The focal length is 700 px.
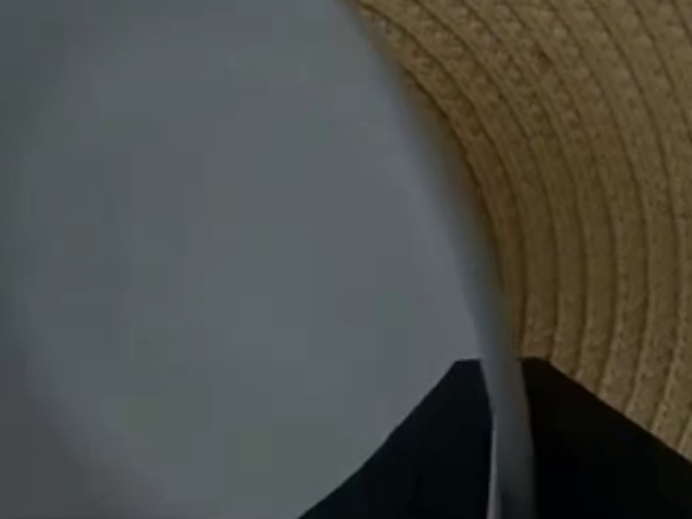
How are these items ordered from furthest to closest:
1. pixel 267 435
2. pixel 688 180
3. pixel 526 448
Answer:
pixel 267 435, pixel 688 180, pixel 526 448

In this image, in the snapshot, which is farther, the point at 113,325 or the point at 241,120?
the point at 113,325

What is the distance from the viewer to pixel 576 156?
0.393 feet

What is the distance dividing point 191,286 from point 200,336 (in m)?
0.01

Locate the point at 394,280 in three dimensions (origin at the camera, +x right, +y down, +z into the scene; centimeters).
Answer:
(1.0, 0.4, 14.0)

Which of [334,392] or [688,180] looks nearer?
[688,180]

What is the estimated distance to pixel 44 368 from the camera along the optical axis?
0.18 m

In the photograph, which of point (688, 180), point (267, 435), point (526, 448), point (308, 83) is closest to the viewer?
point (526, 448)

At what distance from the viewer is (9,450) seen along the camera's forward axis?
7.02 inches

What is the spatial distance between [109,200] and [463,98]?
0.09 meters

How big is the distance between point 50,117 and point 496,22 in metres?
0.10

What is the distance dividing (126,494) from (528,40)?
0.460 feet

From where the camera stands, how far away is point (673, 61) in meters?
0.11

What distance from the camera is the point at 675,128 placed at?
0.364 feet

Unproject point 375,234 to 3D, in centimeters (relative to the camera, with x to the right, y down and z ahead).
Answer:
(0.6, -0.5, 14.0)

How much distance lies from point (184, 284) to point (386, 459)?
0.10 m

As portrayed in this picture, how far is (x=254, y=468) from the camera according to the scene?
165 mm

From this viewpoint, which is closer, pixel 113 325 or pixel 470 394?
pixel 470 394

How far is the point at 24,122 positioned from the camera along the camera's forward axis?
165 mm

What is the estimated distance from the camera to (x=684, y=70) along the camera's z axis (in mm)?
108

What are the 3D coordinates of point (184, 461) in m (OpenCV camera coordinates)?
(-0.038, 0.048, 0.173)

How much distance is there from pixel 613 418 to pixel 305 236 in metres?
0.08

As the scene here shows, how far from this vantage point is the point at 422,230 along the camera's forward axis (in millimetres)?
135
